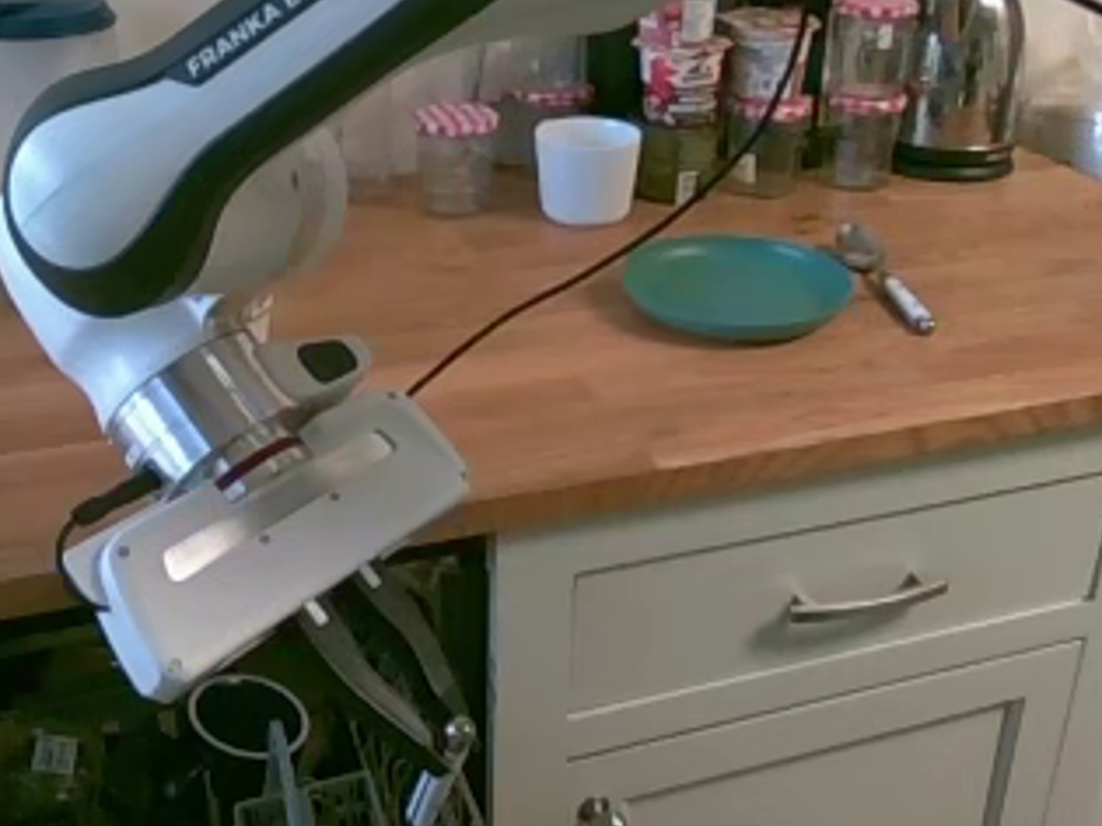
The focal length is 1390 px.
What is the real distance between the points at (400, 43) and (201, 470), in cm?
23.6
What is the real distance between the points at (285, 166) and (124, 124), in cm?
9.1
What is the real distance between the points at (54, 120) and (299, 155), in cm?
11.8
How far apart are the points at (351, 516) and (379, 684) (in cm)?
8.1
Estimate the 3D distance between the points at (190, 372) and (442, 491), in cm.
14.4
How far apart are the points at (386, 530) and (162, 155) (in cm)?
22.9
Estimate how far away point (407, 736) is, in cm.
65.5
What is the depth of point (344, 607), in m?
0.656
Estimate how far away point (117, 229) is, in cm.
55.2
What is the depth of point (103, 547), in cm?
62.0
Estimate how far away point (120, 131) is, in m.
0.550
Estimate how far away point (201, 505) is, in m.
0.644
